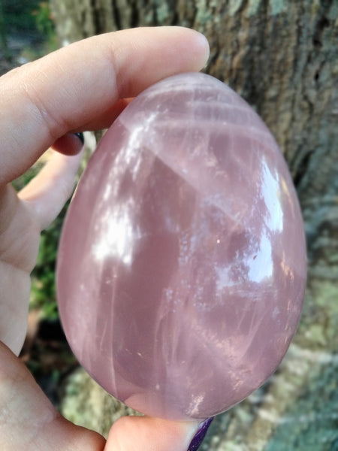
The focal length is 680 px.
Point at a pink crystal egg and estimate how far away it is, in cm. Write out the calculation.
Pixel: (183, 253)
Opposite edges: (171, 419), (195, 73)
Span in the image = sqrt((195 - 171)^2 + (419 - 73)^2) = 347 px
Physical span: about 8.1 cm
Depth = focal length * physical span / span in the image = 680 * 8.1 / 347 = 15.9 cm
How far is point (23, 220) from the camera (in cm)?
22.8
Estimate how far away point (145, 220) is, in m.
0.156
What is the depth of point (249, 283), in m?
0.158
